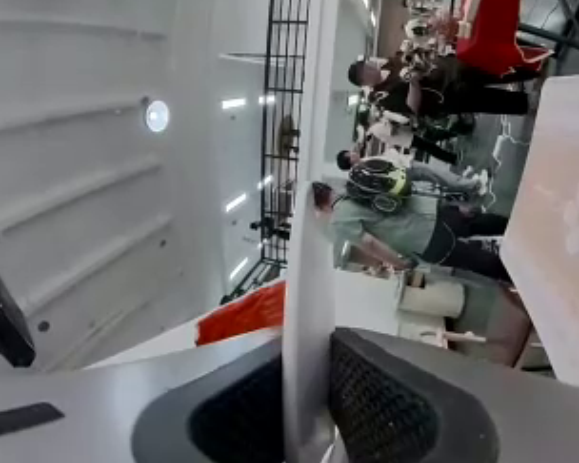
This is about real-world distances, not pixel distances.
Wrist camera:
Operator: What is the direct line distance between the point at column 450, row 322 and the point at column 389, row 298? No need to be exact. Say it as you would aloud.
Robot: Eighty centimetres.
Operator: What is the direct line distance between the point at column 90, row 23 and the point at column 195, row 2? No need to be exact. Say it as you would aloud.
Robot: Two hundred twenty-five centimetres.
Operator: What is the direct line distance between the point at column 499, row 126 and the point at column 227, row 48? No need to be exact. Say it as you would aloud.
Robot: Five hundred forty centimetres.
